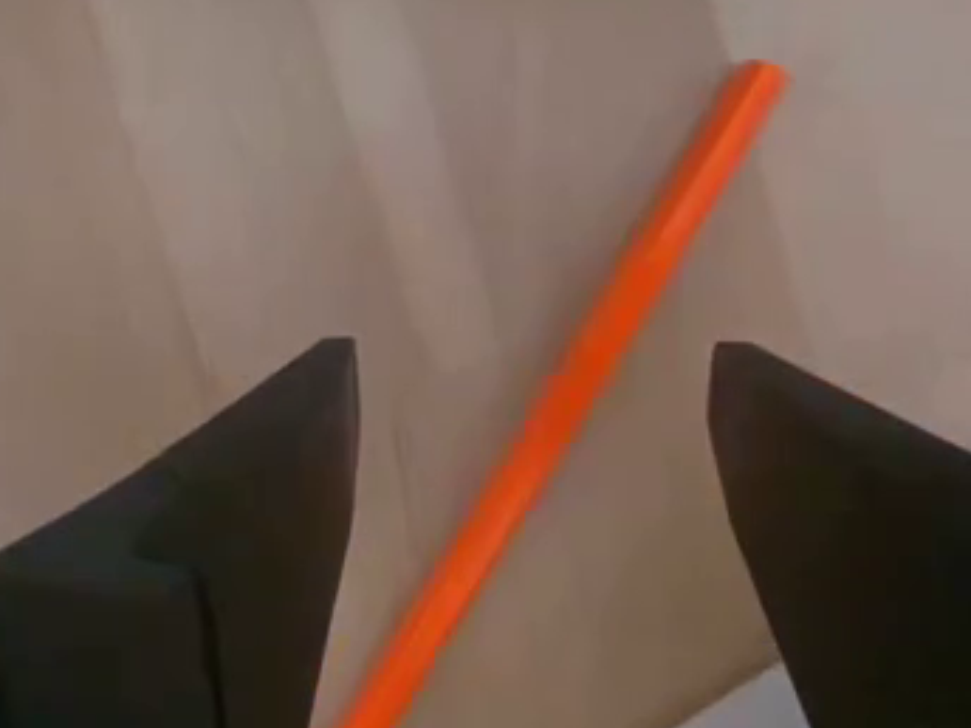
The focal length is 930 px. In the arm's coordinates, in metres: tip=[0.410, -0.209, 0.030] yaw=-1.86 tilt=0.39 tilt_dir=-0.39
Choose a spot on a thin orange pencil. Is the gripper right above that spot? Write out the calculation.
Thin orange pencil: at (577, 379)
Where the gripper would land: (493, 372)
Offset right in the picture ≈ 0.013 m
Offset up in the picture ≈ -0.001 m
Picture right, in the arm's axes = (cos(yaw), sin(yaw)) = (cos(-1.86), sin(-1.86)) = (-0.285, -0.958)
Picture up, in the arm's axes = (-sin(yaw), cos(yaw)) = (0.958, -0.285)
Move = offset right · picture right + offset up · picture up = 0.013 · (-0.285, -0.958) + (-0.001) · (0.958, -0.285) = (-0.005, -0.012) m
Goal = tip + move = (0.410, -0.209) + (-0.005, -0.012) = (0.405, -0.221) m
Length of the move = √((-0.005)² + (-0.012)²) = 0.013 m
Lined up (within 0.02 m)? 0.013 < 0.02, so yes
